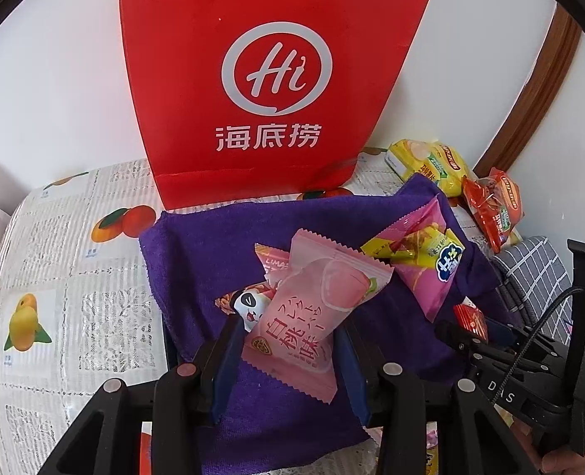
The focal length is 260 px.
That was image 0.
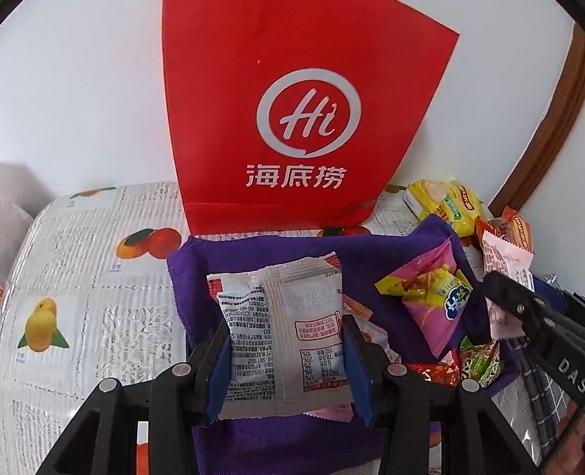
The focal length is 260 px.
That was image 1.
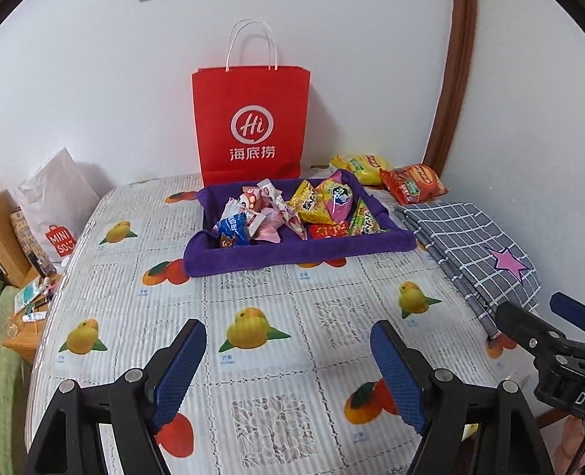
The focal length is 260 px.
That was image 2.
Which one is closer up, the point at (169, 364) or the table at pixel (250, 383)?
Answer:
point at (169, 364)
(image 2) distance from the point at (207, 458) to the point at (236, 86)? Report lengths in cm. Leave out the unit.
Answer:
55.5
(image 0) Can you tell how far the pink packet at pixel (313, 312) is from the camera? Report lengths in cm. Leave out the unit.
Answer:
10.9
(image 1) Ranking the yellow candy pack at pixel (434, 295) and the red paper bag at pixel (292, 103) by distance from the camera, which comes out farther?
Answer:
yellow candy pack
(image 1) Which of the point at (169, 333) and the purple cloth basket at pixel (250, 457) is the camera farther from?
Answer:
point at (169, 333)
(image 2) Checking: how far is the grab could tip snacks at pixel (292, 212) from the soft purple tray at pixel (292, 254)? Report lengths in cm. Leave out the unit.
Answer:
7.5
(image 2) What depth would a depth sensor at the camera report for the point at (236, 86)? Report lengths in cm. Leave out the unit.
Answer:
41.1
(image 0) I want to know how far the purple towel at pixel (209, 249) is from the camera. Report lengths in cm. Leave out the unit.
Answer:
22.1
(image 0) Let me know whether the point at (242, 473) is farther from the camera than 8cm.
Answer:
yes
